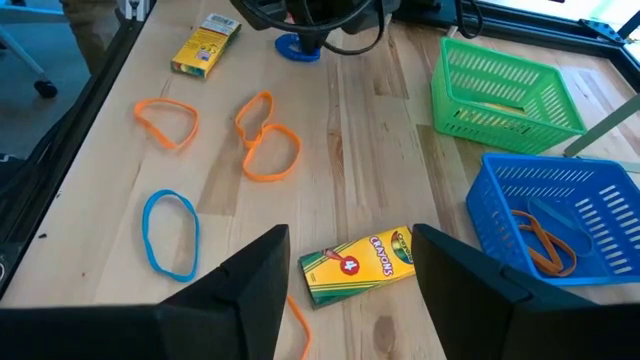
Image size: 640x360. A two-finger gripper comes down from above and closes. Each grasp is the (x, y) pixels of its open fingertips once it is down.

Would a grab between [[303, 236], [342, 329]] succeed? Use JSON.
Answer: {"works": true}

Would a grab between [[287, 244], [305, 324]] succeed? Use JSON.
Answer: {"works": false, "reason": "slips"}

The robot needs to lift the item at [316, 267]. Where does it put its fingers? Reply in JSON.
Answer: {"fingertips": [[346, 233], [377, 304]]}

